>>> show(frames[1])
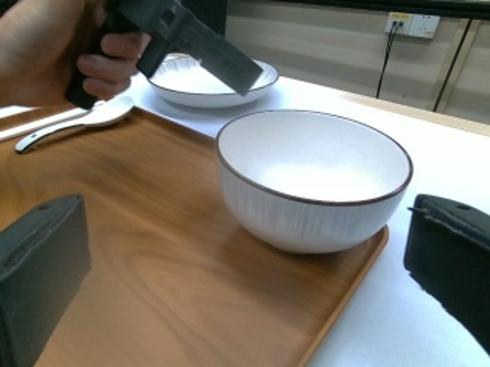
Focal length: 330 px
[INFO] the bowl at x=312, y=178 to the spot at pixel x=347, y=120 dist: 5 cm
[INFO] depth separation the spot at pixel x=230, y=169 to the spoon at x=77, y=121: 16 cm
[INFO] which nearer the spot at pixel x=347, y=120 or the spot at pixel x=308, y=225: The spot at pixel x=308, y=225
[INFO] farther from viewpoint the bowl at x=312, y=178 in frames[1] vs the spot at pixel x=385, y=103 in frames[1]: The spot at pixel x=385, y=103 in frames[1]
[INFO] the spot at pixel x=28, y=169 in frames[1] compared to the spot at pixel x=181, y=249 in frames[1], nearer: The spot at pixel x=181, y=249 in frames[1]
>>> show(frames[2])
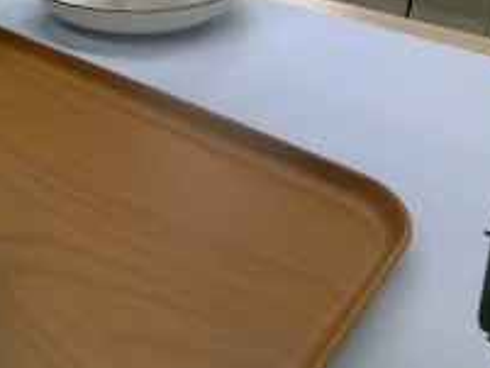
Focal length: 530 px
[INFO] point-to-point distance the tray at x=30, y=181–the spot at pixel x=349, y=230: 15 cm
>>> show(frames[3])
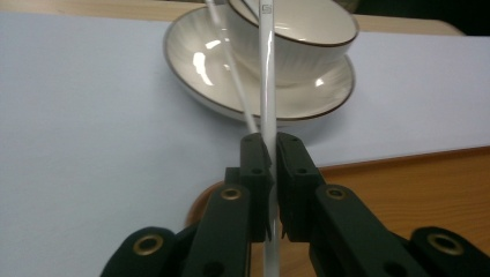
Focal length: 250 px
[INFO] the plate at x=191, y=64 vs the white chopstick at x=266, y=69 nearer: The white chopstick
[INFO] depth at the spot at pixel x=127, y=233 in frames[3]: 15 cm
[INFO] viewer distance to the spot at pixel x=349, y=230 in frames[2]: 24 cm
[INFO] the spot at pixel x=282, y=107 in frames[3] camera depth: 23 cm
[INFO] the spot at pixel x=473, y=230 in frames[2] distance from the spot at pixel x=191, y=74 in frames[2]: 20 cm
